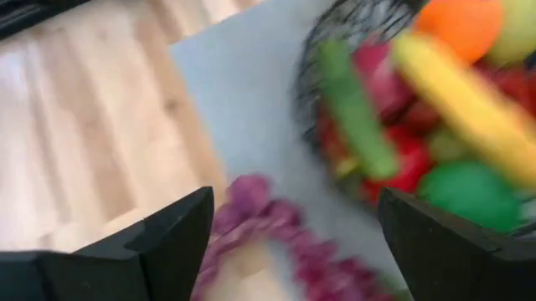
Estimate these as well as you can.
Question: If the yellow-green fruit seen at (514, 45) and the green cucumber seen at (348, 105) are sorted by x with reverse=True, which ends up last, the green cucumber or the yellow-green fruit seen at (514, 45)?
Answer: the green cucumber

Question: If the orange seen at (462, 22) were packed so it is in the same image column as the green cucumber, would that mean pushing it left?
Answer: yes

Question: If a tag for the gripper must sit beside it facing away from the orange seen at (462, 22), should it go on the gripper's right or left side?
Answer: left

